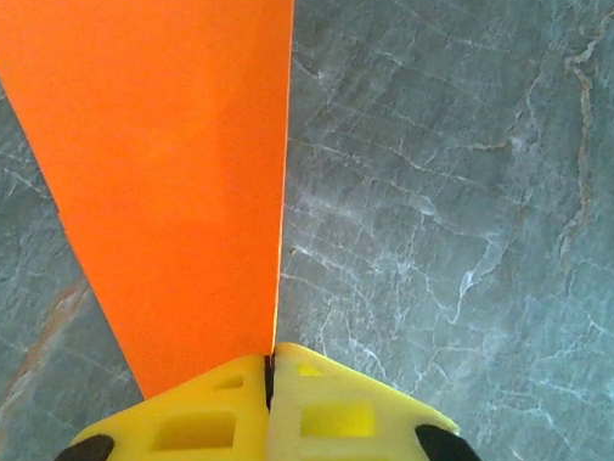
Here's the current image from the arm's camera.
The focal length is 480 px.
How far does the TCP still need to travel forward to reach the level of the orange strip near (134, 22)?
0.061 m.
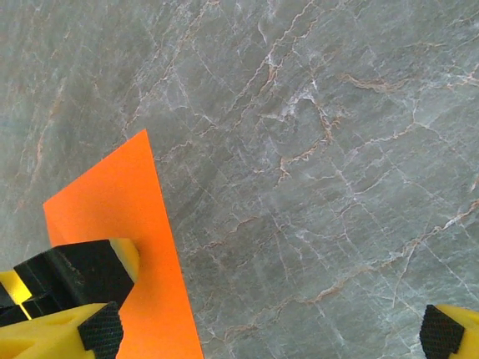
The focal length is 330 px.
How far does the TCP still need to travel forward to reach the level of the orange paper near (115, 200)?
0.170 m.
